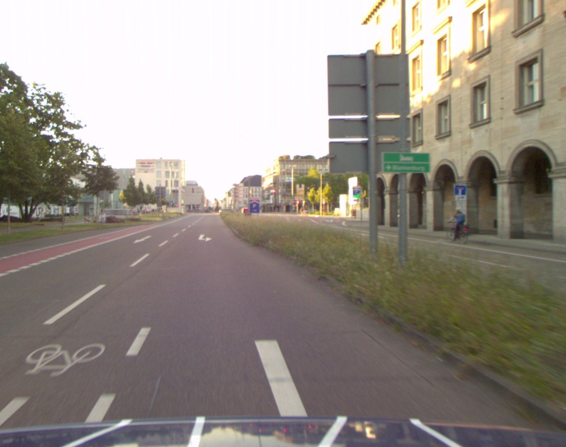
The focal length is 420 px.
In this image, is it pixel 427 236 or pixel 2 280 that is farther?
pixel 427 236

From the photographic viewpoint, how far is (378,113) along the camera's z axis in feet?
34.9

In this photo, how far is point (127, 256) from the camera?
14.3 metres

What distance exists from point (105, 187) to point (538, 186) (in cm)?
3453

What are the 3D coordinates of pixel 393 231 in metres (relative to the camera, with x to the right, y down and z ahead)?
(7.63, 0.55, 33.48)

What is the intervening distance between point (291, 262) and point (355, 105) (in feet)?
14.6

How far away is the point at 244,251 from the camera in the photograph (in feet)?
50.7

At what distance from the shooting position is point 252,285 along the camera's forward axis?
29.7ft

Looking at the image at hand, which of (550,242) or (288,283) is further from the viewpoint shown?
(550,242)

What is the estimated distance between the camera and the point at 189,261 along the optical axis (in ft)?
42.1

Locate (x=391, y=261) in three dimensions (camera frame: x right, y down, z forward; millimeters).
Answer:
(2518, 935, 11227)

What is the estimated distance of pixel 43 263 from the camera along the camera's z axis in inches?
486

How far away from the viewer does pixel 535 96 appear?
75.6ft

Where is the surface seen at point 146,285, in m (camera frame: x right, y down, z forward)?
(-3.11, 1.38, 8.93)

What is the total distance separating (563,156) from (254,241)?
550 inches

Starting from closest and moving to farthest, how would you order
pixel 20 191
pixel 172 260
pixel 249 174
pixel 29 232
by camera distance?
1. pixel 172 260
2. pixel 20 191
3. pixel 29 232
4. pixel 249 174

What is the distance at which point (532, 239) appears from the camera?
2378 cm

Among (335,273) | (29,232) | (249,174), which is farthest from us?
(249,174)

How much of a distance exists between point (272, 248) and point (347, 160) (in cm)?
561

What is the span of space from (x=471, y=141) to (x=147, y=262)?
21.4 m

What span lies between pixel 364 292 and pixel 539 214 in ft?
77.6

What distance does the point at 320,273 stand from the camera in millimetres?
8994

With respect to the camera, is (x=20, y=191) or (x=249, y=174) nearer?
(x=20, y=191)
